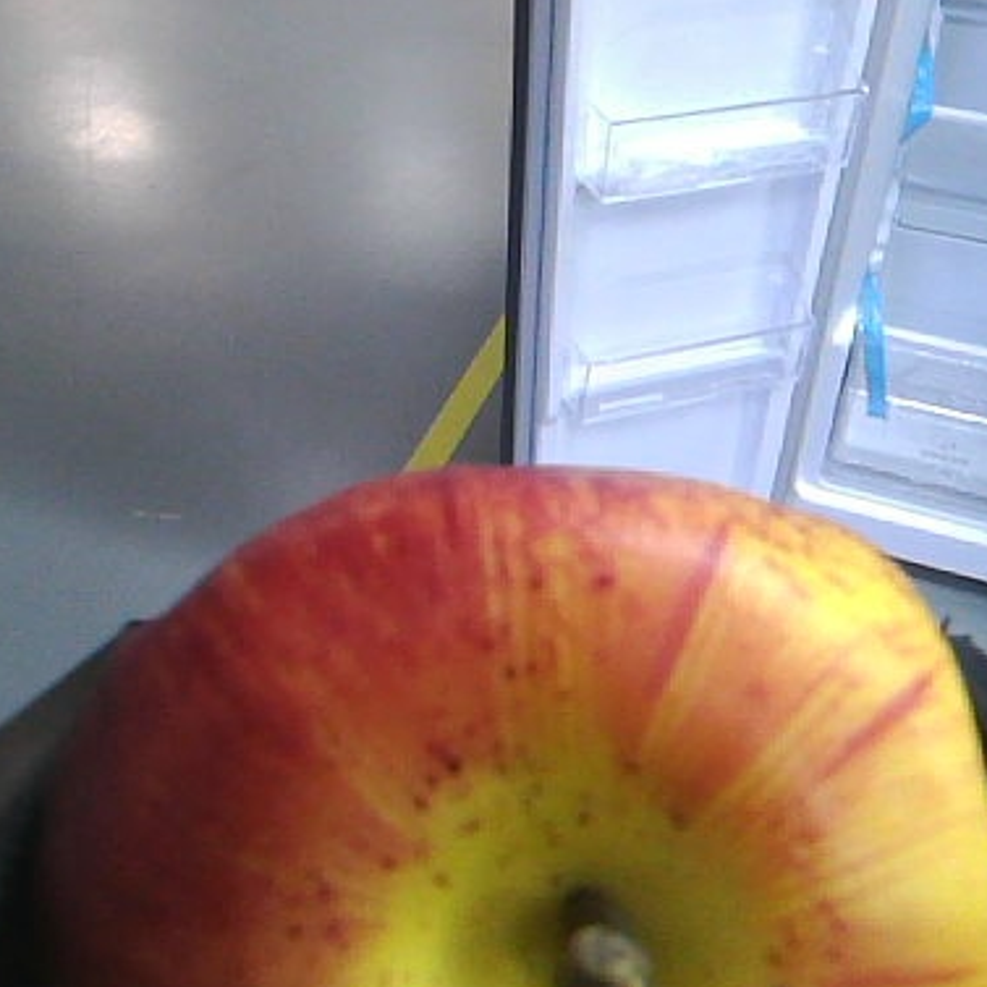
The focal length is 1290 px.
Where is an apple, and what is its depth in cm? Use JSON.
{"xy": [509, 768], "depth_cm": 8.3}
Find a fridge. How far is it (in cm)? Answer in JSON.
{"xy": [909, 106], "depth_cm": 146.4}
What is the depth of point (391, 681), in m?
0.08
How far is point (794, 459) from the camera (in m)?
1.65
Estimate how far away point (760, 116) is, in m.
1.28
